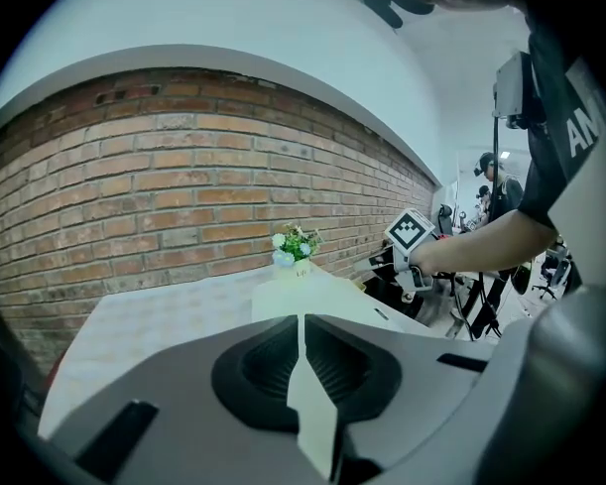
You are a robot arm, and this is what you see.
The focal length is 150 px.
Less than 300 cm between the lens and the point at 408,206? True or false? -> True.
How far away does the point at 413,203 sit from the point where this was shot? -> Approx. 134 cm.
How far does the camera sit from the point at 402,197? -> Approx. 114 cm.
